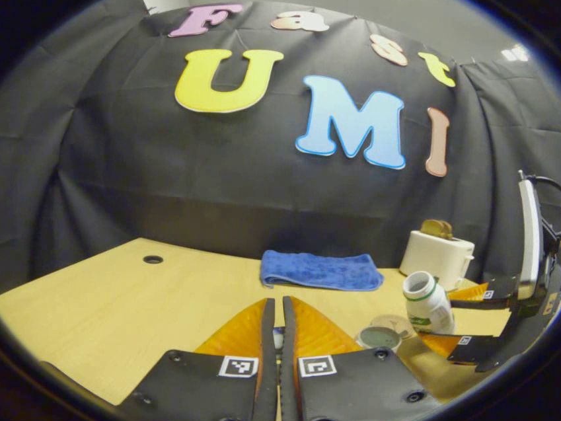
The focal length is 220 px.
Along the camera's viewing axis, pixel (113, 174) is 0.532 m out.
From where the picture was taken, pixel (184, 191) is about 0.596 m away.
Looking through the camera, pixel (245, 120) is about 0.596 m away.
In camera coordinates, pixel (96, 186) has a depth of 0.521 m.
